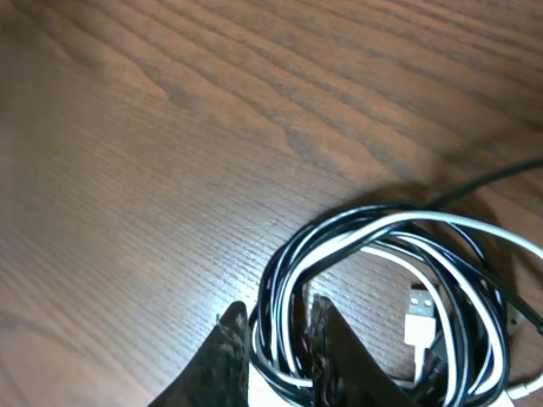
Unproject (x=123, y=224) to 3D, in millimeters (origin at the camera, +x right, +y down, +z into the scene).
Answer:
(-96, 14, 247)

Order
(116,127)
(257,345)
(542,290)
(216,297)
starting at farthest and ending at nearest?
1. (116,127)
2. (216,297)
3. (257,345)
4. (542,290)

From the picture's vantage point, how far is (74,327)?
10.40 inches

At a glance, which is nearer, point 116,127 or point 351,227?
point 351,227

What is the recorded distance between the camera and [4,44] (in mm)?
279

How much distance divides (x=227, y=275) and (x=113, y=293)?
0.085m

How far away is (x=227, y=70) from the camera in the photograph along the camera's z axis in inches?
8.63

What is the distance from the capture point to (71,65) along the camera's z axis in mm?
258

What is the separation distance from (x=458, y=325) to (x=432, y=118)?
3.75 inches

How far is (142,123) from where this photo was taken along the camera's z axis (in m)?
0.240

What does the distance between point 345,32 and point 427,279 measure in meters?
0.129

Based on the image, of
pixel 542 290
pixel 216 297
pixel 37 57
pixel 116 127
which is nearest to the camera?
pixel 542 290

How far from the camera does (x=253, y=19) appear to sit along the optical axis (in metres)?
0.213

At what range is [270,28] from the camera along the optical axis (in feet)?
0.688

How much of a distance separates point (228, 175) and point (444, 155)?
4.50 inches

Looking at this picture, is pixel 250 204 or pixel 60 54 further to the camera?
pixel 60 54

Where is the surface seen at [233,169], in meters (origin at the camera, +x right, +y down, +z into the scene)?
(-0.022, -0.020, 0.220)

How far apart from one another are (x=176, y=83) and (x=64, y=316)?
0.590 ft

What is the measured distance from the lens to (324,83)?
0.659 ft

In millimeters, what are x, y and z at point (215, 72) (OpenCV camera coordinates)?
(-33, -76, 222)

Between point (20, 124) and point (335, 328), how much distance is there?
0.954 feet

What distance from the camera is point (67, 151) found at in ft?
0.857

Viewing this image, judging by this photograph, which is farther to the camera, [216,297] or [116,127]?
[116,127]
